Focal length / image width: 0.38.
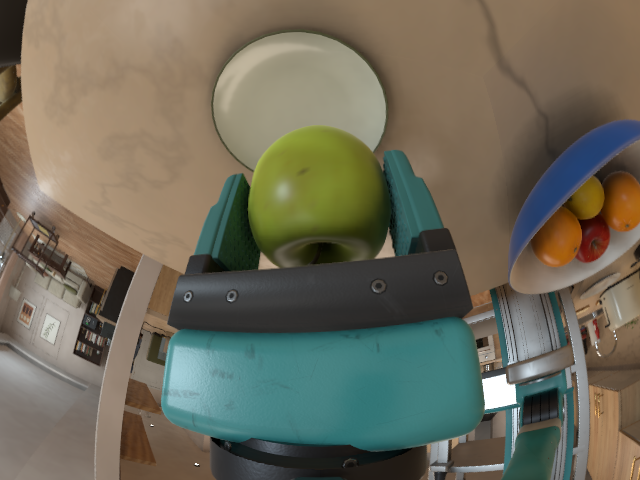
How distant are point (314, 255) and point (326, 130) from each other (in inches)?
2.41

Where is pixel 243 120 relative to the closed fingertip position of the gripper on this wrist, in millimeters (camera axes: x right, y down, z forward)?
(-67, -78, 61)

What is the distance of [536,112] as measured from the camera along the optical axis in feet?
0.466

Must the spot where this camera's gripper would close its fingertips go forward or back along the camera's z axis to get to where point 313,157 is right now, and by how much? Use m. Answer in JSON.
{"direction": "back", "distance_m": 0.037}

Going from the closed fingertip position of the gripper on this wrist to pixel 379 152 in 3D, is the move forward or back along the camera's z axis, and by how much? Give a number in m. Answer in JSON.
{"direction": "forward", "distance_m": 0.088}

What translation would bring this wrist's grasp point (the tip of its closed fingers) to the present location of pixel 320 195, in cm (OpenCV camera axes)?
(0.2, 1.2, -4.1)

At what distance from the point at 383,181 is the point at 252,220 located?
6.1 cm

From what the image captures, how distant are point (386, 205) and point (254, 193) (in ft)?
0.189

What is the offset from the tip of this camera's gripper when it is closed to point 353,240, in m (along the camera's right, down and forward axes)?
(0.015, 0.029, -0.033)

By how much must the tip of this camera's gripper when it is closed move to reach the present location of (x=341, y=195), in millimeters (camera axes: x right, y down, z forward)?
(9, 12, -40)

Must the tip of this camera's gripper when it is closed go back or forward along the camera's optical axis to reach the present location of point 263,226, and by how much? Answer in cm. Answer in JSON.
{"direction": "back", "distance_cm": 3.1}

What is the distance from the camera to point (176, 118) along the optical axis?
18.8 cm

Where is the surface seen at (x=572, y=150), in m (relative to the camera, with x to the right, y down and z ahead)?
(0.208, -0.074, 0.109)

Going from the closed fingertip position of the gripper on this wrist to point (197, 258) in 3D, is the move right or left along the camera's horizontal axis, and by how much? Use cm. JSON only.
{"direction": "left", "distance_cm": 4.7}

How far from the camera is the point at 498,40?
104mm

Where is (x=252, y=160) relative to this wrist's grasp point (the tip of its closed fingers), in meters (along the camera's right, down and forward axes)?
(-0.064, -0.049, 0.092)

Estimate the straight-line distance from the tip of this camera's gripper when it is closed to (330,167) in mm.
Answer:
40

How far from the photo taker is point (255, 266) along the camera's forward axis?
12.3cm

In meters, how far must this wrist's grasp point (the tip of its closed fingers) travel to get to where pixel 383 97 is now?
0.099

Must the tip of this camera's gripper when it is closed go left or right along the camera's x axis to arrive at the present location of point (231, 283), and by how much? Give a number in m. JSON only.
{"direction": "left", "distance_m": 0.026}
